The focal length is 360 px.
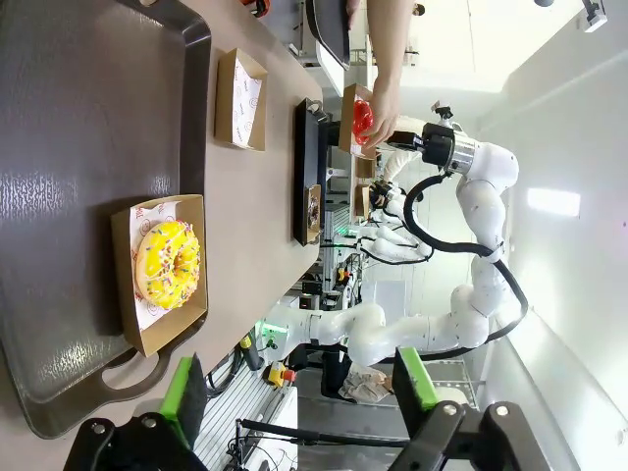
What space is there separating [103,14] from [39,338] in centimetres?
29.0

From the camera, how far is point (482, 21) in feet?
10.324

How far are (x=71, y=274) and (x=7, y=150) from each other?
11.7cm

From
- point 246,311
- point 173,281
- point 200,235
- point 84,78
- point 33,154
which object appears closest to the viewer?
point 33,154

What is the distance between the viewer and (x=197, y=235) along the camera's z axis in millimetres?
410

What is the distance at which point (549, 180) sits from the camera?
2.452 meters

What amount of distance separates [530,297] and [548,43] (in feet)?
7.290

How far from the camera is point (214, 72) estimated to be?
0.459 meters

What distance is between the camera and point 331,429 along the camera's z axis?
348.3 centimetres

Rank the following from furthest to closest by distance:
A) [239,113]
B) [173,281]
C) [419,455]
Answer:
[239,113] > [173,281] > [419,455]

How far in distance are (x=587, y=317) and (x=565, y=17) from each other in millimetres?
2409

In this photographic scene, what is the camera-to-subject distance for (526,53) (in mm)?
3033

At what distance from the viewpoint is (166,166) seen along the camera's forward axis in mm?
378

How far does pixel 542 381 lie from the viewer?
2.212 metres

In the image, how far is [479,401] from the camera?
11.455 feet

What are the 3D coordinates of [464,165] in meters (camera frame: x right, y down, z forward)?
(0.340, -0.168, 0.709)

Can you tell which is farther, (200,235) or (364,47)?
(364,47)

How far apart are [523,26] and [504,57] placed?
48.2 centimetres

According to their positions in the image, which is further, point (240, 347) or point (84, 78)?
point (240, 347)

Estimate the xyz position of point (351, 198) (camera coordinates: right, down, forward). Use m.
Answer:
(0.312, -0.311, 2.481)

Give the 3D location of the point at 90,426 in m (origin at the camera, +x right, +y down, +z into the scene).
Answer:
(-0.063, 0.054, 0.081)

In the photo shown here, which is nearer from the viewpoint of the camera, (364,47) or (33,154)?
(33,154)

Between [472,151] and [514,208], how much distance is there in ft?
10.056
